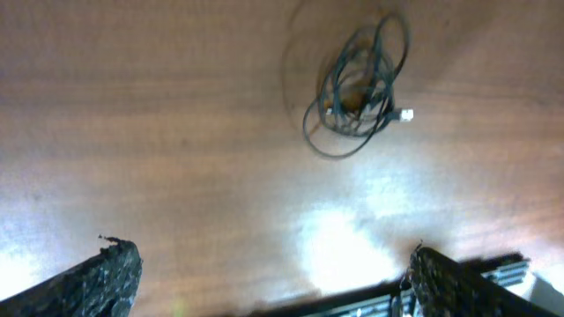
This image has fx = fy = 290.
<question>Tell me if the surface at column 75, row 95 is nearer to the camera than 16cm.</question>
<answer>no</answer>
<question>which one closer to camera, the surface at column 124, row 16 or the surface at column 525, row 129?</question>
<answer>surface at column 124, row 16</answer>
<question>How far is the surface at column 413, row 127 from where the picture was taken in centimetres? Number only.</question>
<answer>42</answer>
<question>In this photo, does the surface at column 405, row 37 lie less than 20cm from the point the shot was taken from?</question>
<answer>no</answer>
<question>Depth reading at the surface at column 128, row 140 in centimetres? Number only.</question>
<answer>31</answer>
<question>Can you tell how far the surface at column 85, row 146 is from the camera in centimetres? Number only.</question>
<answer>30</answer>
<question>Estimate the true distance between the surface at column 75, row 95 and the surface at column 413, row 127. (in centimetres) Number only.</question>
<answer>42</answer>
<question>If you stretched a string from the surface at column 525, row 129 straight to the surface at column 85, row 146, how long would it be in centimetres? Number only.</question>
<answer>67</answer>
